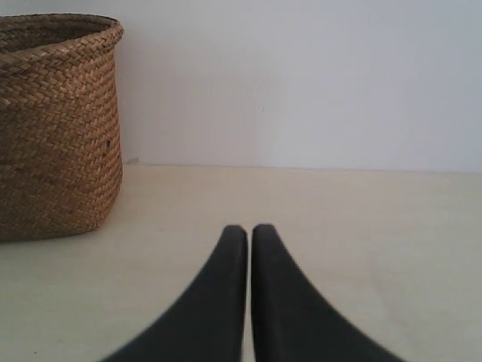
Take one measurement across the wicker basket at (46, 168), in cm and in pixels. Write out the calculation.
Physical span ≈ 30.3 cm
Opposite edges: (46, 15), (46, 237)
Span in the image = 237 - 15 = 222 px
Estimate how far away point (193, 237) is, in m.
0.545
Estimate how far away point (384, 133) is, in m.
0.667
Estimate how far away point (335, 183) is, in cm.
66.5
